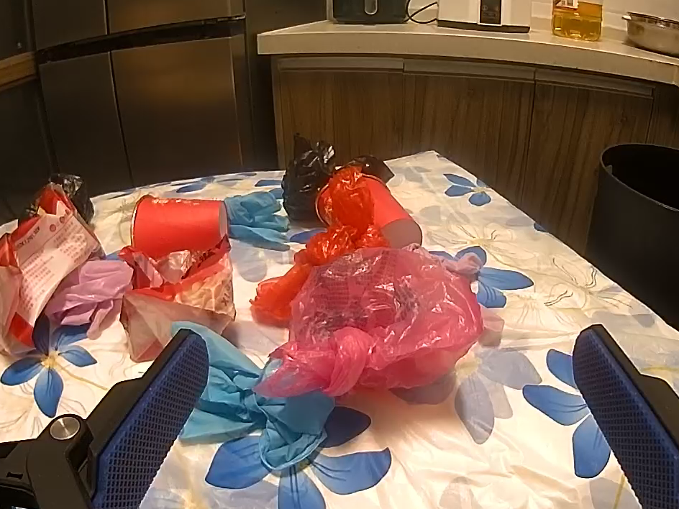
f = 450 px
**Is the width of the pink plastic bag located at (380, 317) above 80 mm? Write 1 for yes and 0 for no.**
1

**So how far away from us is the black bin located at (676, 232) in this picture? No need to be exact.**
360 mm

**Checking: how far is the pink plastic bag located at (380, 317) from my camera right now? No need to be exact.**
248 mm

